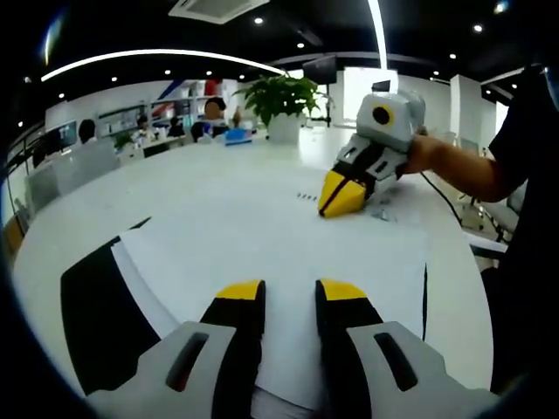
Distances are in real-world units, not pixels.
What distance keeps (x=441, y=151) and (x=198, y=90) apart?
6033 millimetres

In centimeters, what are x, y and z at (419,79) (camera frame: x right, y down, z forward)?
(382.4, -361.4, 337.7)

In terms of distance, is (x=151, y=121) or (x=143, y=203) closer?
(x=143, y=203)

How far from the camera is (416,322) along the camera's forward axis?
3.24 inches

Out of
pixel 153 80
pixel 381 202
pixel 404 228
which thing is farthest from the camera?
pixel 153 80

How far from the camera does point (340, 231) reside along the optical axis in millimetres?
179

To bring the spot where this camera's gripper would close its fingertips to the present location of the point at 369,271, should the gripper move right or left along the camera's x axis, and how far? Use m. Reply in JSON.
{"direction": "right", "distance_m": 0.067}

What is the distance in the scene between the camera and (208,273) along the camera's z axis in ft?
0.43

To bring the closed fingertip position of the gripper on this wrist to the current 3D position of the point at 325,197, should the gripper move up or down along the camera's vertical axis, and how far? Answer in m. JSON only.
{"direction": "up", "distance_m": 0.057}

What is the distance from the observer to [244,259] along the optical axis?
14.8cm

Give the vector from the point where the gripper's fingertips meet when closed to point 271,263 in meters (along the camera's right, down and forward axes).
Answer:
(-0.011, -0.003, 0.020)

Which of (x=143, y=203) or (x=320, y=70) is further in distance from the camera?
(x=320, y=70)

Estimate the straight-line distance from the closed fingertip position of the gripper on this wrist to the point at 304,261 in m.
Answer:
0.03

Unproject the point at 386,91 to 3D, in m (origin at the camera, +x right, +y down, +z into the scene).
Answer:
(1.523, -1.748, 2.157)

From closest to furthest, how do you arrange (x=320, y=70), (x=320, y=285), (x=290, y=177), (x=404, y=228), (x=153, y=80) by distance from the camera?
1. (x=320, y=285)
2. (x=404, y=228)
3. (x=290, y=177)
4. (x=320, y=70)
5. (x=153, y=80)

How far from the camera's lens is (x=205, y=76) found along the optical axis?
4.37 m

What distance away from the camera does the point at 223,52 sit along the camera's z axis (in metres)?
3.33

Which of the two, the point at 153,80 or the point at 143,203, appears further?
the point at 153,80

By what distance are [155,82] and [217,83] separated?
2.12 metres

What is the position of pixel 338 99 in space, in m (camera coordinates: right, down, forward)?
(1.445, -3.006, 4.522)

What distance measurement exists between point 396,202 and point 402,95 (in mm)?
150

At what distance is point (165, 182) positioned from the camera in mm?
354

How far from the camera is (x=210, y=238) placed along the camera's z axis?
173 mm

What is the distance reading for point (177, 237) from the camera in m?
0.17

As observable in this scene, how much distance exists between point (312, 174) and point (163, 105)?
5271 millimetres

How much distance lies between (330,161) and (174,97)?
219.96 inches

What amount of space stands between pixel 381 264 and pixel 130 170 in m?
0.83
